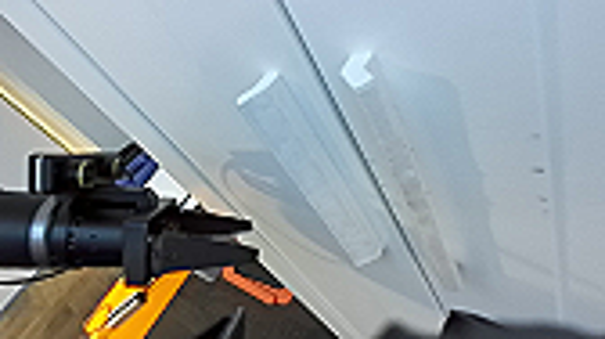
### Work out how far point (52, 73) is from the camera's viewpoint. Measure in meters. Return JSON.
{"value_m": 1.408}

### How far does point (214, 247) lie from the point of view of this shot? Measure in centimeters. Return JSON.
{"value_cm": 22.2}

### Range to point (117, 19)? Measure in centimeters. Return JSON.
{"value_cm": 25.2}

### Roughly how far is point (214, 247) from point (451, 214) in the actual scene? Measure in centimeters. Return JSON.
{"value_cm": 16.8}

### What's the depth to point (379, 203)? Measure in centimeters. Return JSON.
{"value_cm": 24.7}

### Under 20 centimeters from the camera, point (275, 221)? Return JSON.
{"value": false}

